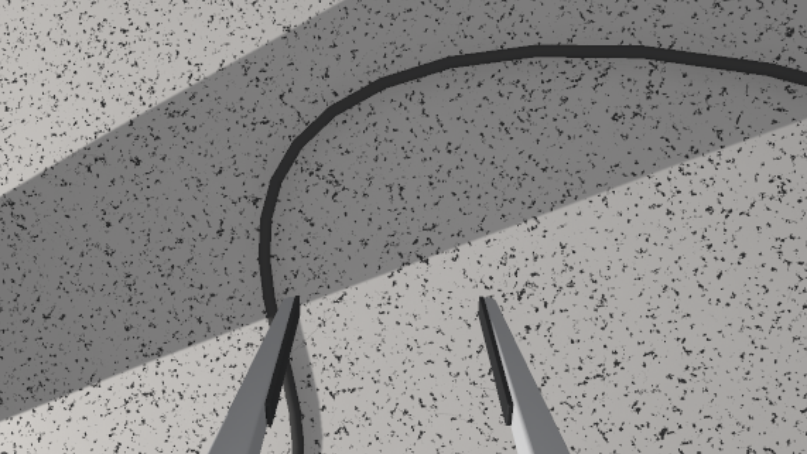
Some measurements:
How far must the end effector travel sideways and vertically to aim directly at the spot at (657, 436)?
[a] right: 11.0 cm; down: 9.5 cm
[b] left: 11.0 cm; down: 9.5 cm
[c] right: 11.0 cm; up: 9.5 cm
[d] left: 11.0 cm; up: 9.5 cm
-> a
